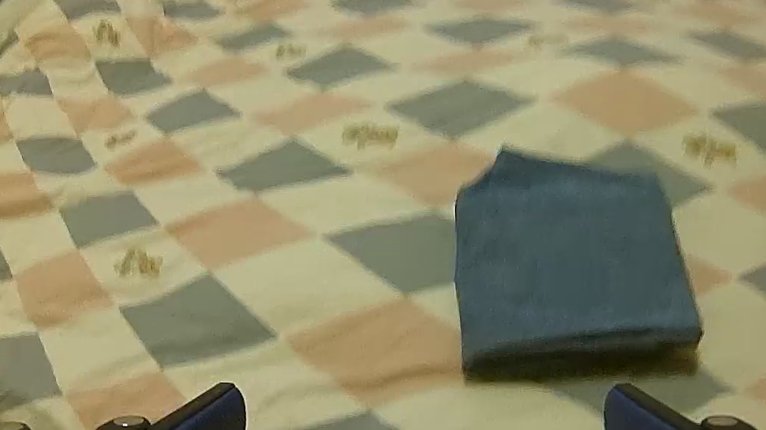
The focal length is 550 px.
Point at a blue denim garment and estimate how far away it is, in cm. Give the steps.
Location: (569, 259)
Opposite edges: (455, 267), (676, 238)
Apparent size = sqrt((676 - 455)^2 + (267 - 238)^2) = 223 px
Actual size ≈ 25.2 cm
Depth = focal length * actual size / apparent size = 550 * 25.2 / 223 = 62.2 cm
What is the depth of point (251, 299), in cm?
62.2
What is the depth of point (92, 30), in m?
1.02
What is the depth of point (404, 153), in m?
0.78
